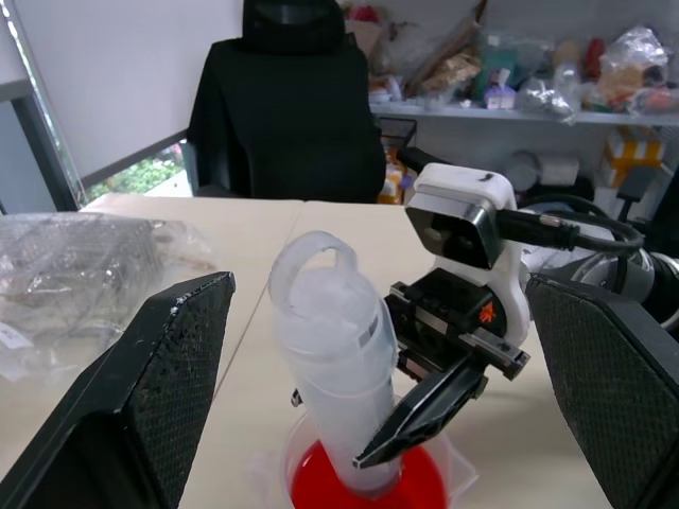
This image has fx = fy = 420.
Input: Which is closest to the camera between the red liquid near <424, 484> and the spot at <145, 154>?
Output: the red liquid near <424, 484>
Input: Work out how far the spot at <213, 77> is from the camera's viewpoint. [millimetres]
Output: 1056 mm
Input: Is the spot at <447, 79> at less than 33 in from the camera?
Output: no
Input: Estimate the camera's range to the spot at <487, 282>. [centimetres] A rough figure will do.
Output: 23 cm
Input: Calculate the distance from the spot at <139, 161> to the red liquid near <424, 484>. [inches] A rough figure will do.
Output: 41 in
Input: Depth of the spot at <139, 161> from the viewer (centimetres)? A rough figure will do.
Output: 104 cm
